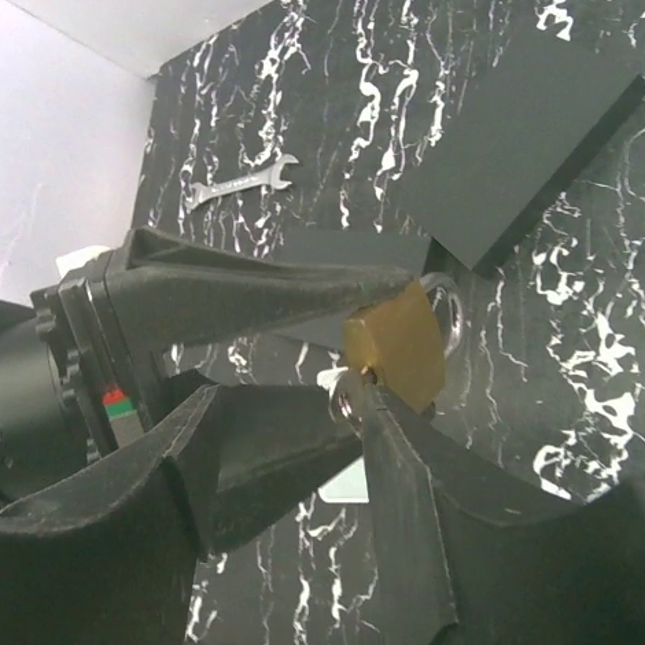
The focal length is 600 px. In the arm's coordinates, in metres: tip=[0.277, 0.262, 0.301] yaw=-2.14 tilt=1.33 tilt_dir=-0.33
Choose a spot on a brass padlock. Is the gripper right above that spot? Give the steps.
Brass padlock: at (394, 342)
Where the gripper would land: (622, 473)
Offset right in the image ≈ 0.020 m (as if seen from straight overhead; perspective puts the point's pixel left of the landing spot)
Offset up in the image ≈ 0.015 m
Image right, in the arm's axes = (cos(yaw), sin(yaw)) = (cos(-2.14), sin(-2.14)) = (-0.539, -0.842)
Image up, in the arm's axes = (-sin(yaw), cos(yaw)) = (0.842, -0.539)
Move = offset right * image right + offset up * image up = 0.020 * (-0.539, -0.842) + 0.015 * (0.842, -0.539) = (0.002, -0.025) m
Target = tip + move = (0.277, 0.262) + (0.002, -0.025) = (0.279, 0.237) m
Length of the move = sqrt(0.002^2 + (-0.025)^2) = 0.025 m
Lined up (within 0.02 m)? 0.025 >= 0.02, so no
